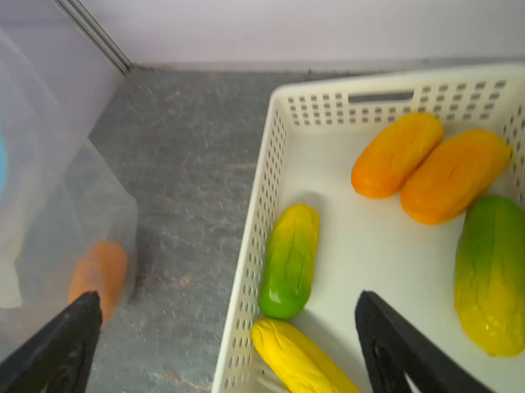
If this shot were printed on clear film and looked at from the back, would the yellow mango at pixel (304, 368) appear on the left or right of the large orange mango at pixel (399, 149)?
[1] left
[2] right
[2] right
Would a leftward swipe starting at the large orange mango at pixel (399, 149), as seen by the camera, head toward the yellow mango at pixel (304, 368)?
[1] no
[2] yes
[2] yes
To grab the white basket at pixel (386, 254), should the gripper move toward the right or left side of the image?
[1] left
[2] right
[2] right
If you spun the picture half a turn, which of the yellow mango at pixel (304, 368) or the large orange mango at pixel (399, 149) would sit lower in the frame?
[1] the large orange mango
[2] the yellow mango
[1] the large orange mango
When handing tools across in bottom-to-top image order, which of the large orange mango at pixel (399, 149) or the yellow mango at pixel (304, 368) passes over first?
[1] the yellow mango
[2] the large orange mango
[1] the yellow mango
